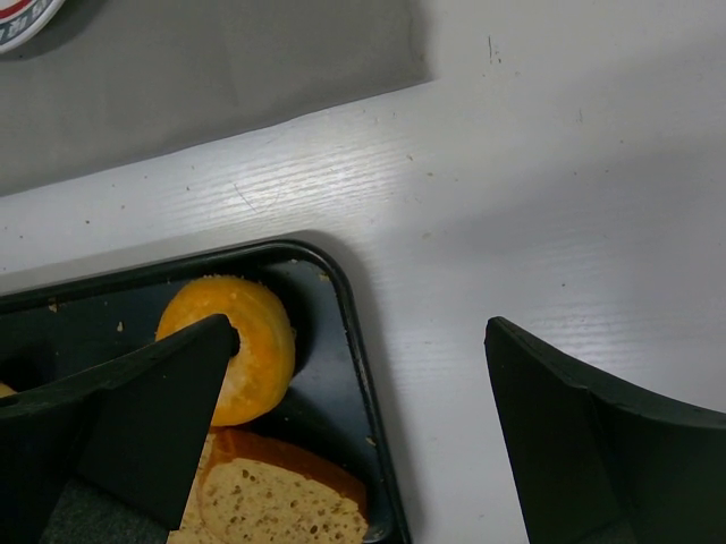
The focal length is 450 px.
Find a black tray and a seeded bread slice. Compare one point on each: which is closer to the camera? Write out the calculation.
Black tray: at (61, 329), depth ≈ 31.8 cm
Seeded bread slice: at (266, 492), depth ≈ 26.9 cm
Comparison: 26.9 < 31.8
Closer: seeded bread slice
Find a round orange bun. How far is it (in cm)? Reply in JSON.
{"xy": [258, 376], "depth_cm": 25.0}
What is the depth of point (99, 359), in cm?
31.8
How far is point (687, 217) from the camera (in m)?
0.222
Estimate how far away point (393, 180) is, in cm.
24.7
